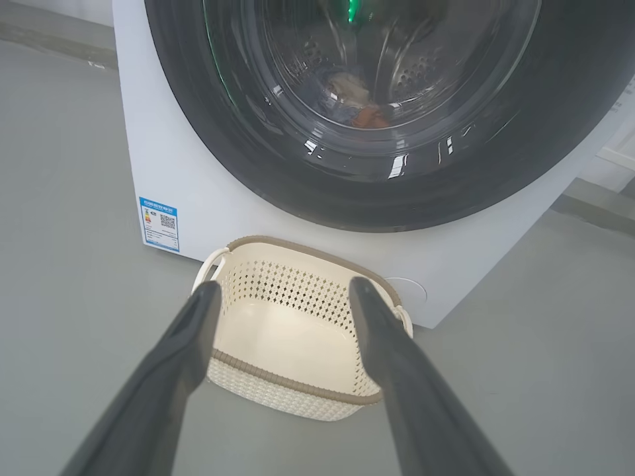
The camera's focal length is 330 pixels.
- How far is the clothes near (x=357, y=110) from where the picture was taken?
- 392 mm.
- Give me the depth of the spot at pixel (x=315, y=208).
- 415 mm.
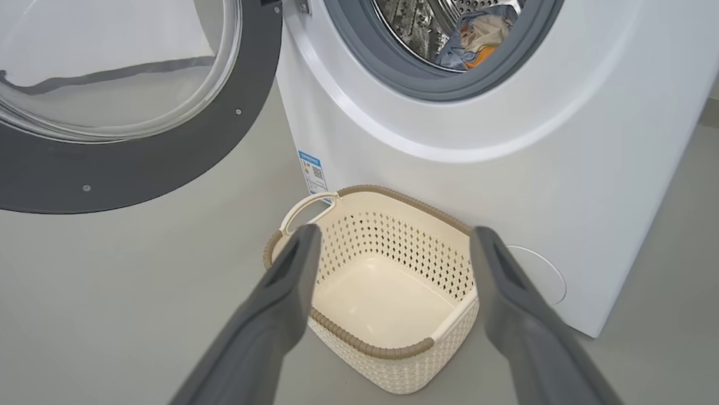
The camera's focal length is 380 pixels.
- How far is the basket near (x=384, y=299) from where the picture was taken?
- 587 mm.
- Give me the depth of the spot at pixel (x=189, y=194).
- 878 mm.
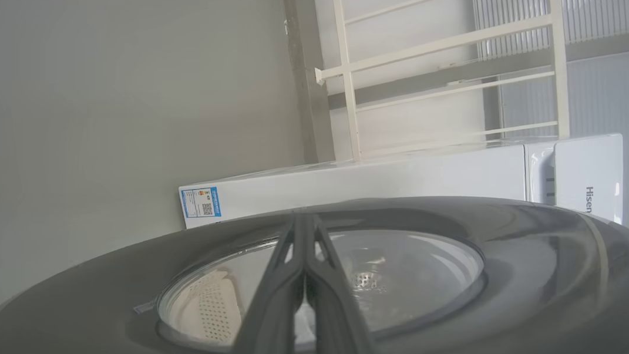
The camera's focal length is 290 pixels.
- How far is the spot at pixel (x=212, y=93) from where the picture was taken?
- 725 mm.
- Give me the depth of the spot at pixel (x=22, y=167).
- 390 mm.
